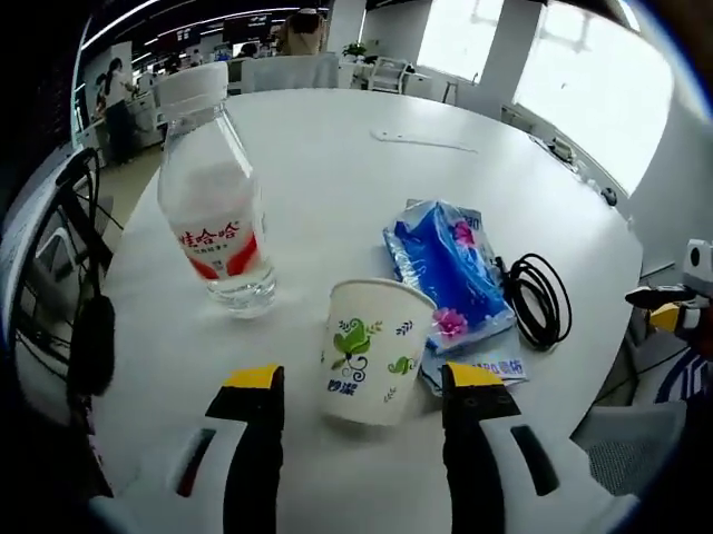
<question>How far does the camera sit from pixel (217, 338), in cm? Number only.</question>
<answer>15.7</answer>
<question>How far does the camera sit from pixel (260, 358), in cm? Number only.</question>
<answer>15.6</answer>
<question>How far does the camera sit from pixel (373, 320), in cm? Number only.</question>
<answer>12.0</answer>
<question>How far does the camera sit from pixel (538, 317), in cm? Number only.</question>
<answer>21.7</answer>
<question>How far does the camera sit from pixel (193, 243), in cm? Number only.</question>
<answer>9.4</answer>
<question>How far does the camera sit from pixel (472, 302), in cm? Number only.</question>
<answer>17.7</answer>
